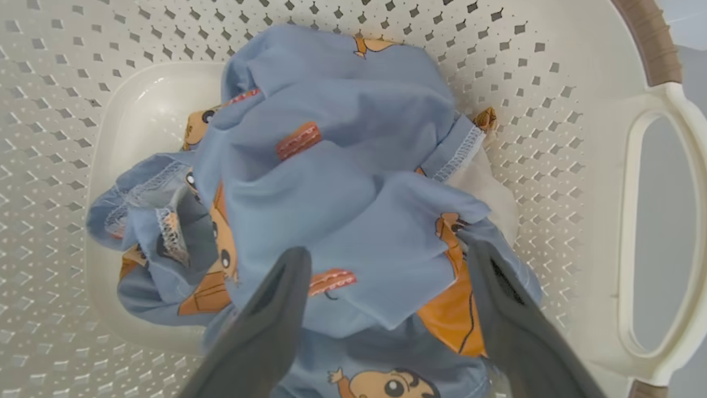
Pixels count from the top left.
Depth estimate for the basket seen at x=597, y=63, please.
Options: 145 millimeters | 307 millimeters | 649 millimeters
145 millimeters
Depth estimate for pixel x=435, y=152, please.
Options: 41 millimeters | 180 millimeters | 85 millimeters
180 millimeters
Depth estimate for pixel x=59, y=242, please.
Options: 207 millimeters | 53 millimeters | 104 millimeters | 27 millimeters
207 millimeters
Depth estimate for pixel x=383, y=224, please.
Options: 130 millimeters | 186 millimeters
130 millimeters
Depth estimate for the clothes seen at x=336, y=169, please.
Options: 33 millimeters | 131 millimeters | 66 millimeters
131 millimeters
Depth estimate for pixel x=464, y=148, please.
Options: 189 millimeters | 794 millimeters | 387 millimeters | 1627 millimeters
189 millimeters
